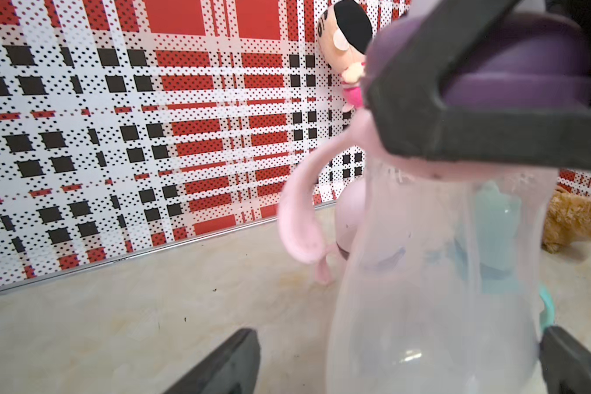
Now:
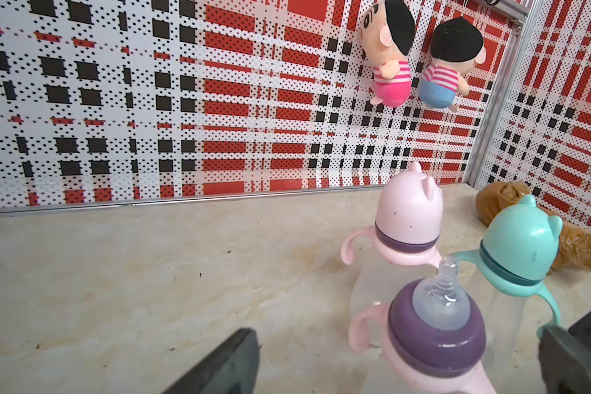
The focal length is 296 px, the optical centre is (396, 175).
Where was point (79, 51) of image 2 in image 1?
[41, 122]
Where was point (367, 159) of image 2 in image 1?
[357, 167]
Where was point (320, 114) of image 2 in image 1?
[298, 133]
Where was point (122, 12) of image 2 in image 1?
[73, 76]
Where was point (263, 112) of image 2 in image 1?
[238, 142]
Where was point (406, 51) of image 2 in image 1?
[364, 51]
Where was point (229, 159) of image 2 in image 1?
[214, 196]
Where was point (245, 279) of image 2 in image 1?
[230, 315]
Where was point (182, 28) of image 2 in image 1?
[137, 78]
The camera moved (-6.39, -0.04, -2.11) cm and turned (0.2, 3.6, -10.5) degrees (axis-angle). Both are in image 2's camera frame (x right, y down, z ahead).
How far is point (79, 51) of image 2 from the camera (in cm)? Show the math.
Same point in image 1: (41, 122)
Lens distortion: small, but non-square pixels can throw off triangulation
Estimated depth ~ 38.2 cm
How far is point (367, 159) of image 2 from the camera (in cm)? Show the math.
Same point in image 1: (357, 167)
Lens distortion: small
Without the rotation = (357, 167) rotated by (-0.2, -3.6, 10.5) degrees = (340, 159)
Parallax in x = 340 - 367 = -27 px
Pixels from centre = 340 - 396 = -56 px
Depth = (focal length * move right - pixels from centre * move ahead) / parallax = (296 * (-6.39) - (-56) * (-2.11)) / (-27) = (-1891.44 - 118.16) / (-27) = -2009.6 / (-27) = 74.4 cm
